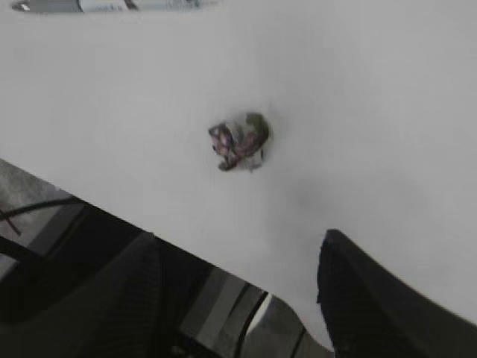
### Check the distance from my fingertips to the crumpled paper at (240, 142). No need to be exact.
0.14 m

